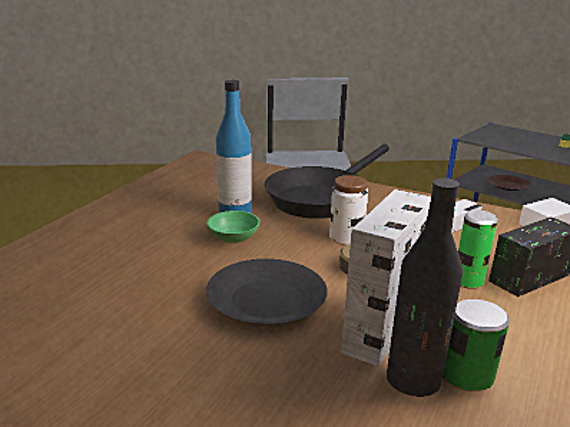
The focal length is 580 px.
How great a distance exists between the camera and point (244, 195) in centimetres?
127.9

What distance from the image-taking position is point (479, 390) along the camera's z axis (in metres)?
0.813

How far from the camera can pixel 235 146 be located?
1.224 m

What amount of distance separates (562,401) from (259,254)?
58.2 centimetres

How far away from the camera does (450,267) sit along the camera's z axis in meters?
0.728

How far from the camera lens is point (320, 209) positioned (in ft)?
4.244

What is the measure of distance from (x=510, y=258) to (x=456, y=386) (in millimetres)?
311

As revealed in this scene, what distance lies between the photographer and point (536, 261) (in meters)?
1.028

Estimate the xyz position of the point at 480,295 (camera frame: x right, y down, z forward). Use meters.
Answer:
(0.341, 0.146, 1.043)

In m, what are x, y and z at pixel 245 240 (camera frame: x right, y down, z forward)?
(-0.083, 0.055, 1.197)

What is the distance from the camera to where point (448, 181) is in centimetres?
71.6

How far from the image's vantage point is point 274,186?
1.428 metres

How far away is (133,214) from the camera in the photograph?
1324 mm

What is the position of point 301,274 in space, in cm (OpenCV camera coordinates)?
(2.9, 11.2, 106.2)

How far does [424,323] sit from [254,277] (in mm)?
394

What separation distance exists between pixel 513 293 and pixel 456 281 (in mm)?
369
